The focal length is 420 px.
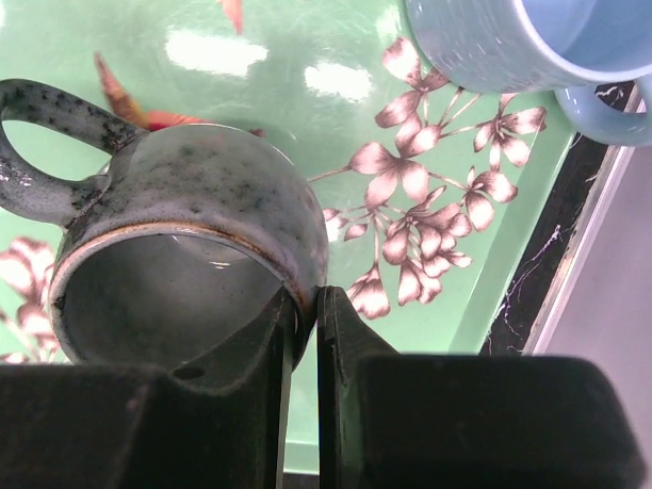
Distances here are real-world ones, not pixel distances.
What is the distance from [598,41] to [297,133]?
146mm

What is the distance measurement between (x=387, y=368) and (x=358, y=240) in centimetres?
21.4

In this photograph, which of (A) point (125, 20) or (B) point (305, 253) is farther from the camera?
(A) point (125, 20)

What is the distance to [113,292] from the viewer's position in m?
0.16

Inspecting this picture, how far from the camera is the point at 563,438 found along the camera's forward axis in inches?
1.17

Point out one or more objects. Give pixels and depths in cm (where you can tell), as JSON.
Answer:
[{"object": "green tray", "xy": [310, 50], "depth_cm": 20.5}, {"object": "grey-blue cup", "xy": [182, 242]}, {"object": "blue cup", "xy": [533, 34], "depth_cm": 13.3}]

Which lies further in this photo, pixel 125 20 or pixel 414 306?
pixel 414 306

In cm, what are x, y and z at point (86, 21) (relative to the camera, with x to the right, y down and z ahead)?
(-10.9, -10.2, 19.1)

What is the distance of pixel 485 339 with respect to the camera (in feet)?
0.95

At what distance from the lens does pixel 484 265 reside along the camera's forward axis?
0.26 meters

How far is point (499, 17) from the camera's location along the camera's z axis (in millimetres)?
139

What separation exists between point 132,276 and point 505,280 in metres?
0.21

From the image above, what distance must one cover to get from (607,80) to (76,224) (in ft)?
0.58

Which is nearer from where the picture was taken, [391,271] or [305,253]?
[305,253]

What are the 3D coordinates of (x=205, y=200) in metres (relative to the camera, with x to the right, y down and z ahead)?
(-0.034, -0.012, 0.120)

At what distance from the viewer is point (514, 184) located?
0.24 metres

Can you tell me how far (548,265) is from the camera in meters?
0.27

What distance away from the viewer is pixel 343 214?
23.9cm
